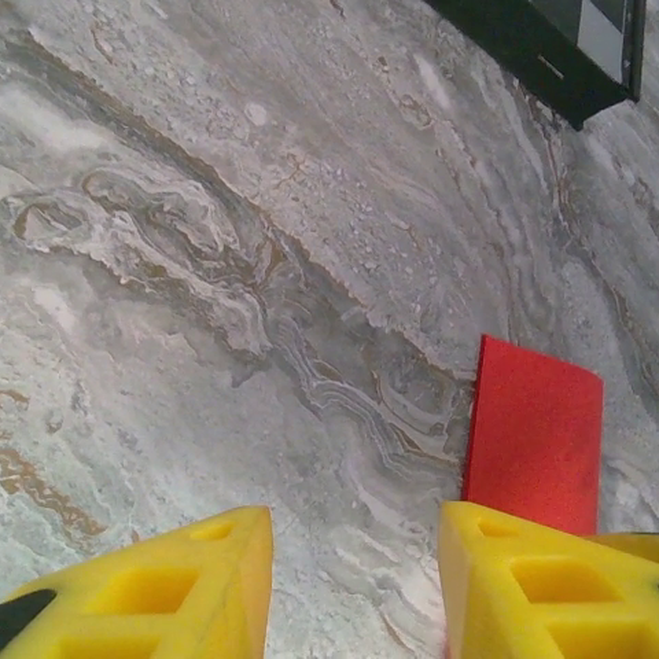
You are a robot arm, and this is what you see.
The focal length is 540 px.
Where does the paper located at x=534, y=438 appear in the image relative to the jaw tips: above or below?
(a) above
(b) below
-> a
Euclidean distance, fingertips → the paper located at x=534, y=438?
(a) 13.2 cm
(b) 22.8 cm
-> b
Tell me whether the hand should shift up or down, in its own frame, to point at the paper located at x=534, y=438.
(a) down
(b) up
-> a
